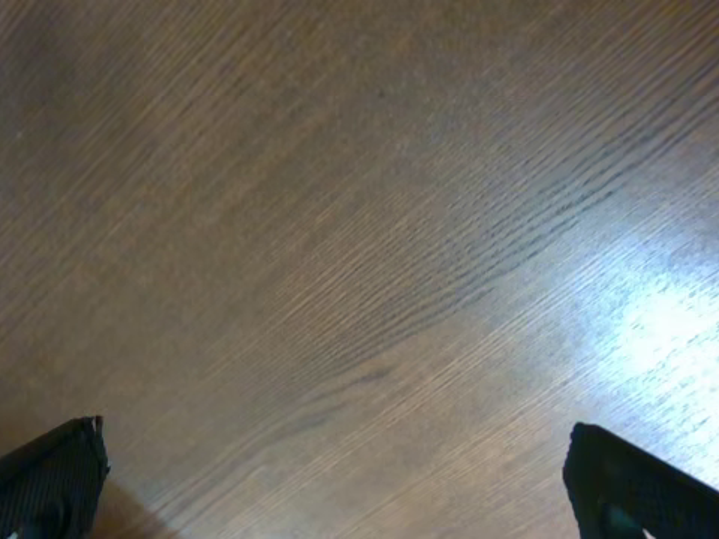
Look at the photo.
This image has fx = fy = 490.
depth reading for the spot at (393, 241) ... 26.9 centimeters
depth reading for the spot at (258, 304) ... 28.0 centimeters
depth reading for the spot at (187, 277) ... 27.6 centimeters
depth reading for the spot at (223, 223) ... 26.8 centimeters
